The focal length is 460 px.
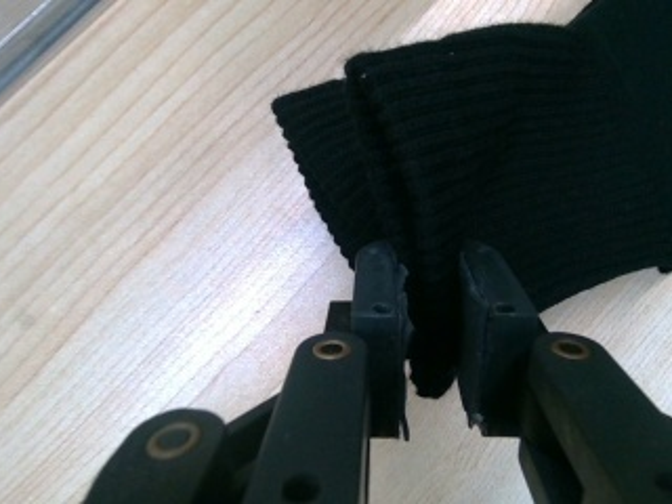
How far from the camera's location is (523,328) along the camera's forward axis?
7.4 centimetres

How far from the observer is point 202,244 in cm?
16.9

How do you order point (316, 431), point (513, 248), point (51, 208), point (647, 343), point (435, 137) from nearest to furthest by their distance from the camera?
point (316, 431) → point (435, 137) → point (513, 248) → point (647, 343) → point (51, 208)

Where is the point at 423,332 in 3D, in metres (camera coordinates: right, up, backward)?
(0.019, -0.017, -0.097)

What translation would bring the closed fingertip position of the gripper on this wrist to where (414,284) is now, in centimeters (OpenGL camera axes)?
(-0.3, 0.1, 1.6)

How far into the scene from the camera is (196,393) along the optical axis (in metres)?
0.16

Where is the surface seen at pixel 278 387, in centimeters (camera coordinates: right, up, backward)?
(-2.0, -4.7, -16.1)

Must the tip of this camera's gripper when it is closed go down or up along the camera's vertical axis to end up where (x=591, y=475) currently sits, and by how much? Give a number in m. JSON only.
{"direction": "down", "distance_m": 0.018}

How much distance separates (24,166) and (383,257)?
15.2cm

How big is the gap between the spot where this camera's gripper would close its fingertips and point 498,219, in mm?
29

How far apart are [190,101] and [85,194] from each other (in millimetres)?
51

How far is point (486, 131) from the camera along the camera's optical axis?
0.10 metres

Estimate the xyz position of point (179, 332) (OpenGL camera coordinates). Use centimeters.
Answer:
(-5.5, -2.8, -16.6)

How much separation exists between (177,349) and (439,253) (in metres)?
0.11

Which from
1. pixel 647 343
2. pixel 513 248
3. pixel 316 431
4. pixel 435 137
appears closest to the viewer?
pixel 316 431

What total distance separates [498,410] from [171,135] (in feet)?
0.49

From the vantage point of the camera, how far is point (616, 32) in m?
0.15

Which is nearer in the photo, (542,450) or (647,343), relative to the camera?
(542,450)

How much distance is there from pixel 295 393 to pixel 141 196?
134 mm

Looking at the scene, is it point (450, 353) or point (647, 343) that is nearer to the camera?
point (450, 353)

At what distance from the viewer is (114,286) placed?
17.0cm

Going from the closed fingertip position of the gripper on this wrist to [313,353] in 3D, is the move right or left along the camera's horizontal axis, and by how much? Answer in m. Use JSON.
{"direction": "left", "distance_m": 0.023}

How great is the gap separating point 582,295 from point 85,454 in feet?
0.60

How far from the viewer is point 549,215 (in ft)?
0.41

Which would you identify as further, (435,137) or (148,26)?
(148,26)

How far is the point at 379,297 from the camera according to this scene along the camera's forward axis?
0.08 meters

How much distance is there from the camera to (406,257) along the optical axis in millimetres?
96
